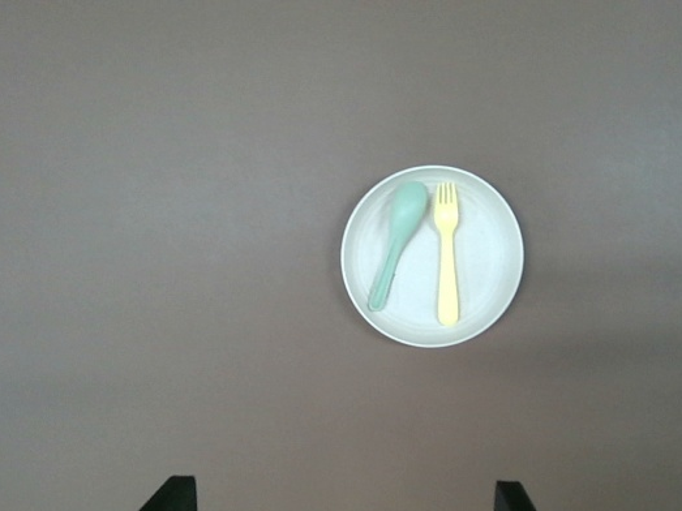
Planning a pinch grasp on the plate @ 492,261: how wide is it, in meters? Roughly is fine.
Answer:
about 0.20 meters
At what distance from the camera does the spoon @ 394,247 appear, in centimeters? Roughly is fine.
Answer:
about 57 centimeters
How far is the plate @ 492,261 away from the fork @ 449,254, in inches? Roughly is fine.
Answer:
about 2 inches
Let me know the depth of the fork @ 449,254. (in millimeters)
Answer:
about 569 millimeters
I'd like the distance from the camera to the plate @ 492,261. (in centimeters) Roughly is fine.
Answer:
about 57 centimeters
